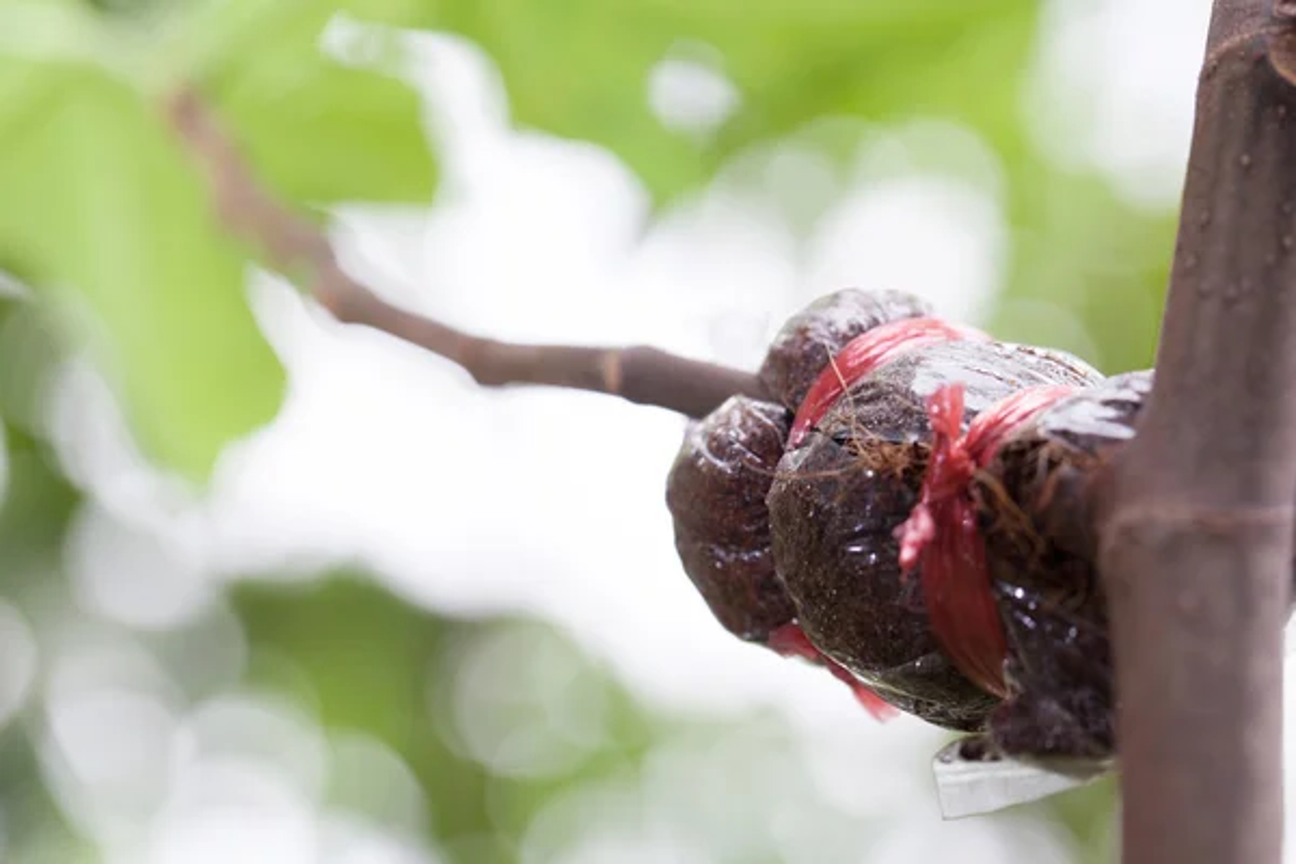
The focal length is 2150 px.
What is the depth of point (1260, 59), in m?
0.221
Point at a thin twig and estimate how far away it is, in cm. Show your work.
Pixel: (422, 331)
Edge pixels: (167, 115), (763, 396)
Apparent span = sqrt((763 - 167)**2 + (396 - 115)**2) = 659 px
True span ~ 11.0 cm
Distance = focal length * true span / apparent span = 2150 * 11.0 / 659 = 35.9 cm
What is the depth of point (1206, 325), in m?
0.211
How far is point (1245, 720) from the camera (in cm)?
19.3
